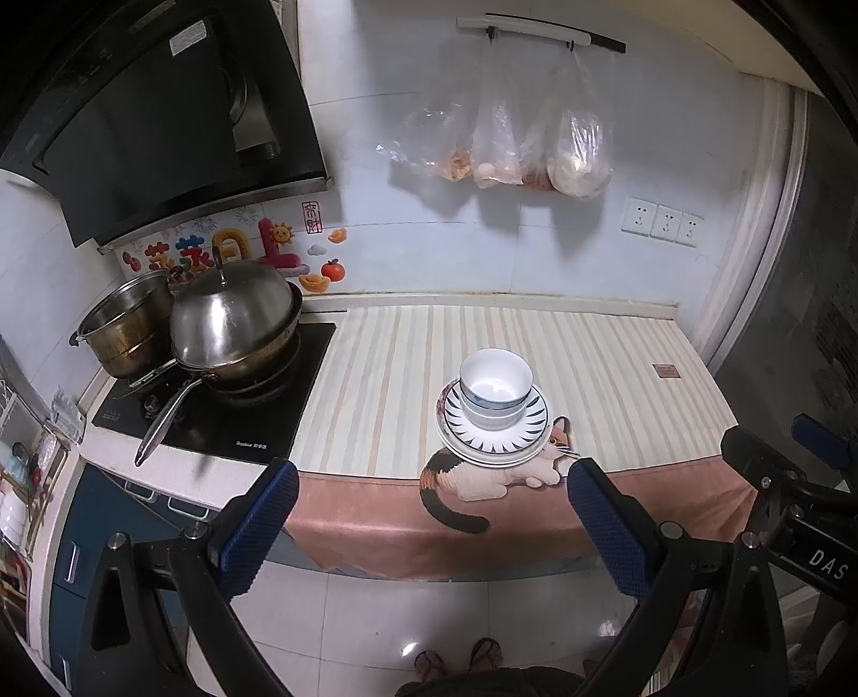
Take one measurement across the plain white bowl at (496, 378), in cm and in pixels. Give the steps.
True size ≈ 11.6 cm
Opposite edges: (460, 378), (532, 378)
Size in pixels = 532 - 460 = 72 px
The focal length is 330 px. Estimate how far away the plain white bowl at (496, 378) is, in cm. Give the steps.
Distance from the camera = focal length · true size / size in pixels = 330 · 11.6 / 72 = 53.2 cm
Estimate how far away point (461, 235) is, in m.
0.711
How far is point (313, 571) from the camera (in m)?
1.018
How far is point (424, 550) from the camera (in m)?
0.464
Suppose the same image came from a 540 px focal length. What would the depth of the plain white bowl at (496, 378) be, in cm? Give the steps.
Distance from the camera = focal length · true size / size in pixels = 540 · 11.6 / 72 = 87.0 cm
